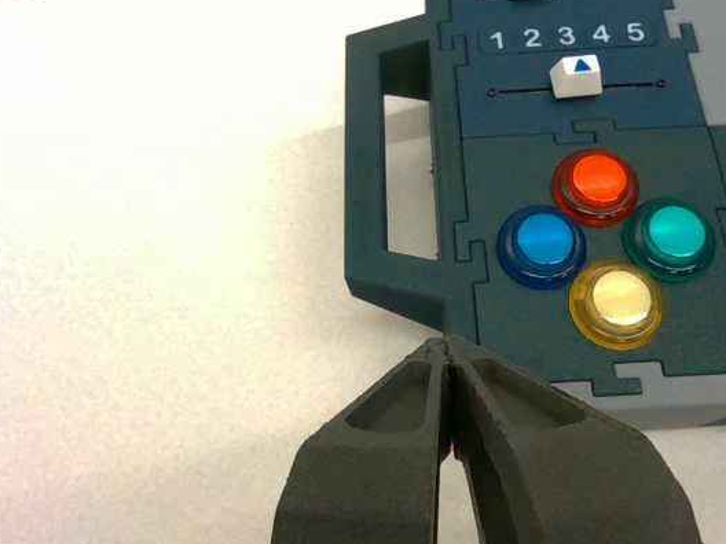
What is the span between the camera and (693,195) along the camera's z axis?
0.218 m

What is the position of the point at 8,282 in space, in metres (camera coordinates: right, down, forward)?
(-0.190, 0.005, 0.335)

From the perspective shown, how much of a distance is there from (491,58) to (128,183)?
0.712ft

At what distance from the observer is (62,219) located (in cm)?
34.6

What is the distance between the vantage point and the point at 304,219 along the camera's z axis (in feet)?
1.078

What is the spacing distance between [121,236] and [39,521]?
0.145 meters

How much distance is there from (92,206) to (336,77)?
0.522 feet

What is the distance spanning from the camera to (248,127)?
0.355 m

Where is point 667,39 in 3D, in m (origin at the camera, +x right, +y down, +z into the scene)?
(0.132, -0.101, 0.245)

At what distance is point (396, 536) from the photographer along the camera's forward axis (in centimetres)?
7.0

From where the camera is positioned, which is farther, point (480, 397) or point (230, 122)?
point (230, 122)

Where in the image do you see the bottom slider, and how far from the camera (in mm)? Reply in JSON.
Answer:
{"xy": [576, 76], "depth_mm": 228}

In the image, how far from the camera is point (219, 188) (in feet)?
1.120

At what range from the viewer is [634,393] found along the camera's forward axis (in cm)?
19.6

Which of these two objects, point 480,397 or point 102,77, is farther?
point 102,77

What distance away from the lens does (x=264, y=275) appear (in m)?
0.319

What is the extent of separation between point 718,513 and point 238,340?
23.8 cm

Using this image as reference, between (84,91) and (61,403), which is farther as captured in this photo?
(84,91)
